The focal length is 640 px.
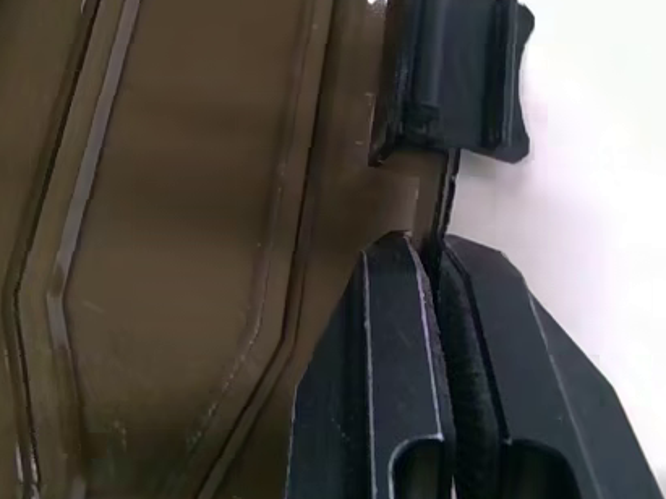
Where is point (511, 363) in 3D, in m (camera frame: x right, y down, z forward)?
(0.018, 0.012, 0.066)

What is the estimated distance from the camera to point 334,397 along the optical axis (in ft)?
0.216

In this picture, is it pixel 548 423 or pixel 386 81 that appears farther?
pixel 386 81

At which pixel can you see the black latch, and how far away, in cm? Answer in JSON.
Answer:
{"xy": [459, 78], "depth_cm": 10.8}

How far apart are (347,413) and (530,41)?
0.315ft

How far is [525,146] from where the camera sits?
11.0 cm

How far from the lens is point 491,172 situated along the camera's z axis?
4.48 inches

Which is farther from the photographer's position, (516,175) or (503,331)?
(516,175)

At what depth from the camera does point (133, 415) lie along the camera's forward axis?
3.63 inches

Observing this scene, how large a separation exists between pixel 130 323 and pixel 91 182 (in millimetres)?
23

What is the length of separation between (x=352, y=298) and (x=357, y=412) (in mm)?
17

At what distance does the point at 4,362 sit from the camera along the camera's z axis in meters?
0.092

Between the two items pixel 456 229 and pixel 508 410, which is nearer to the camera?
pixel 508 410

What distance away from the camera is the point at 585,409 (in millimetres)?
64

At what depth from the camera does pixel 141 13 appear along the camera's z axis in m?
0.108

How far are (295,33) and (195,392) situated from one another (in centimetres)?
6.4

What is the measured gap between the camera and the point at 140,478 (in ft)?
0.300

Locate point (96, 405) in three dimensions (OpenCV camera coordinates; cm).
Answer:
(-3.4, 2.2, 9.2)
